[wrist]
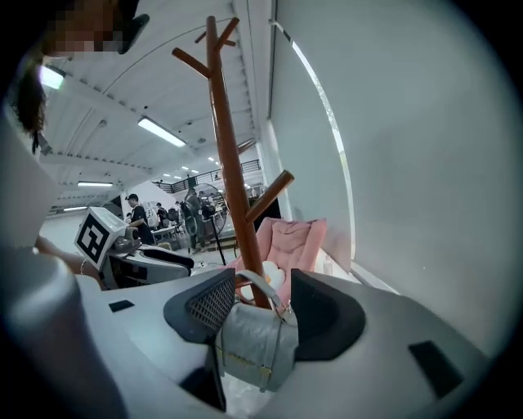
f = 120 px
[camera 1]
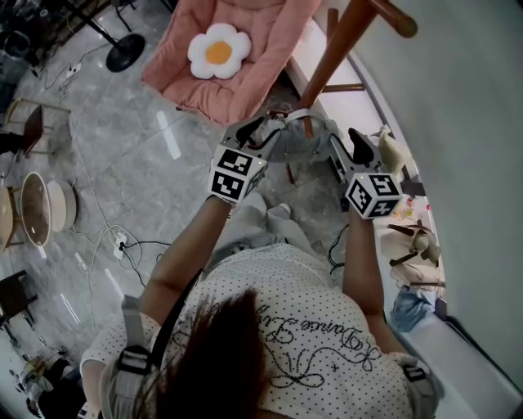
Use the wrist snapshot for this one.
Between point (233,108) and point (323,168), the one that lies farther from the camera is point (233,108).
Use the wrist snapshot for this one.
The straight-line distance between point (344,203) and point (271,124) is 2261 mm.
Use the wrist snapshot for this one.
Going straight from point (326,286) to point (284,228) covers 896 mm.
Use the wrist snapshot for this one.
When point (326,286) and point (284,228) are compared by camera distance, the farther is point (284,228).
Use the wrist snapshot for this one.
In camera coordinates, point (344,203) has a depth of 604 mm.
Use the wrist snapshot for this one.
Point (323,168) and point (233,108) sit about 2319 mm from each other.
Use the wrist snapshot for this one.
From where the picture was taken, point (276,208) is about 1492 mm away.
